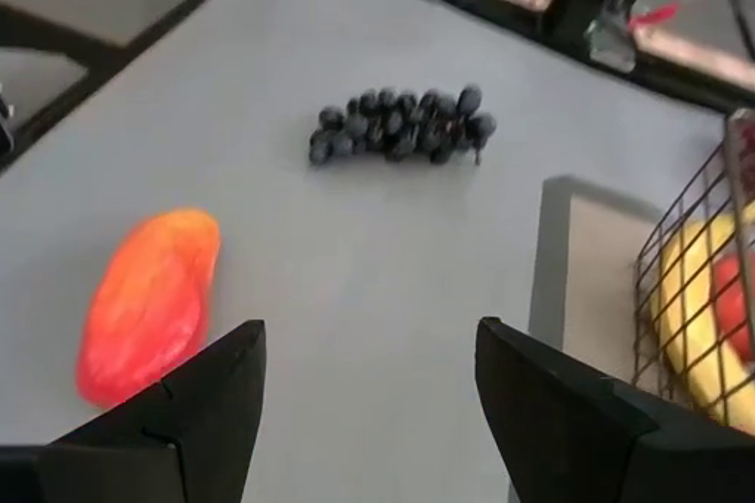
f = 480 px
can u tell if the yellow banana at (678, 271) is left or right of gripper right
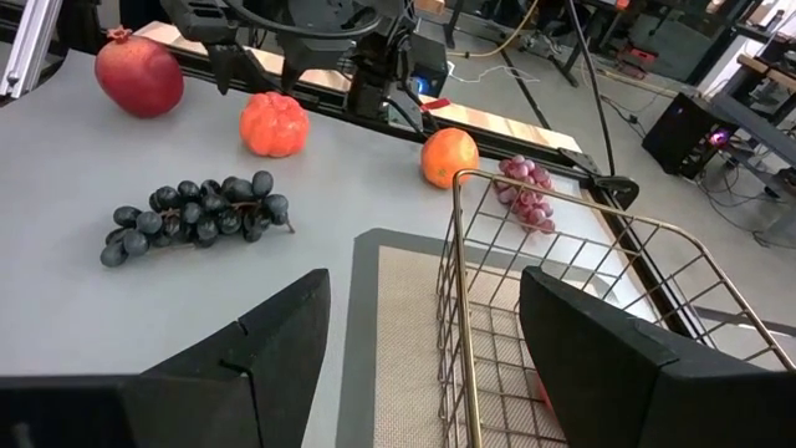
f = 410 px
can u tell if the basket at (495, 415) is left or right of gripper right
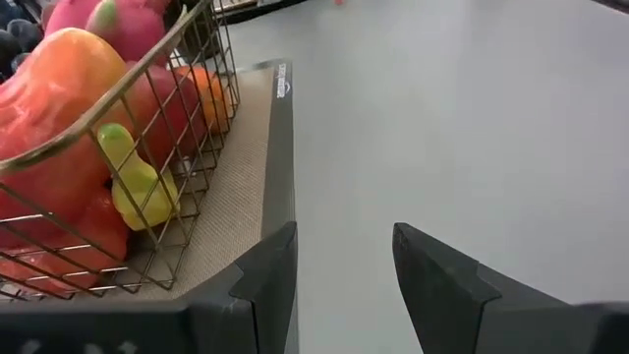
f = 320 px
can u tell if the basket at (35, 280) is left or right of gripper left
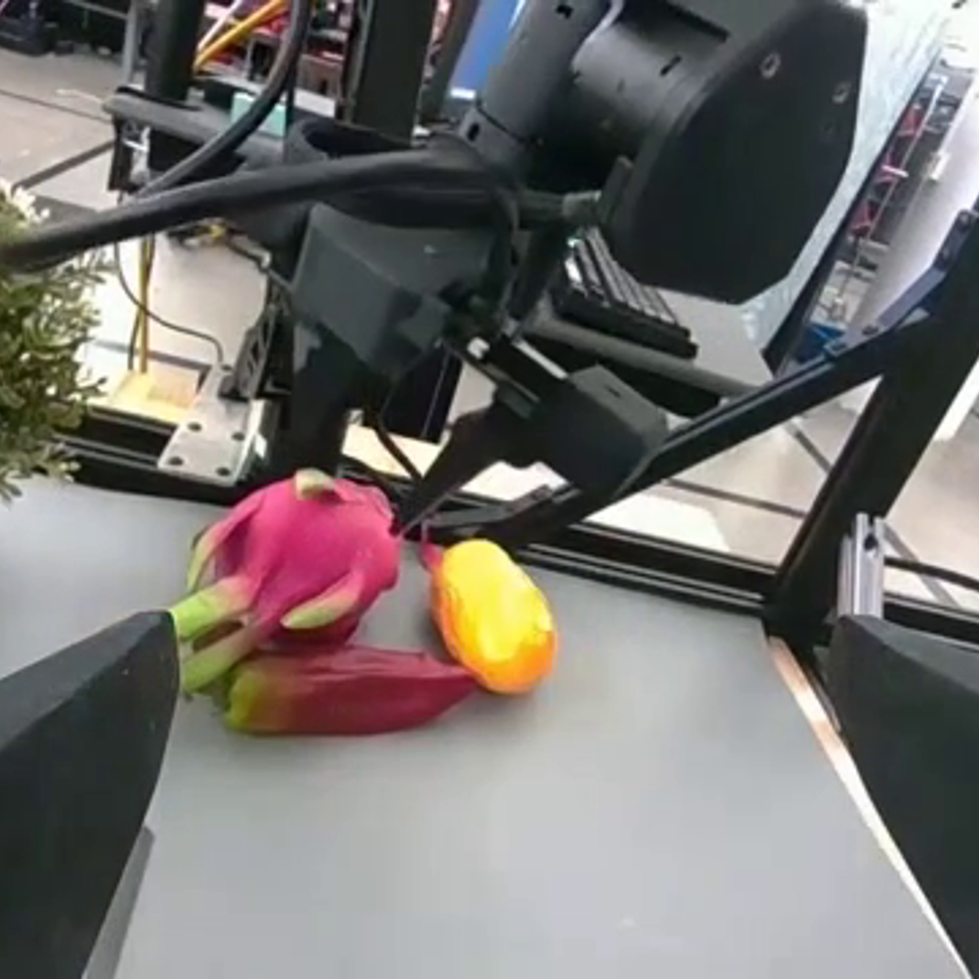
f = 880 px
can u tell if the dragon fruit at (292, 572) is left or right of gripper left
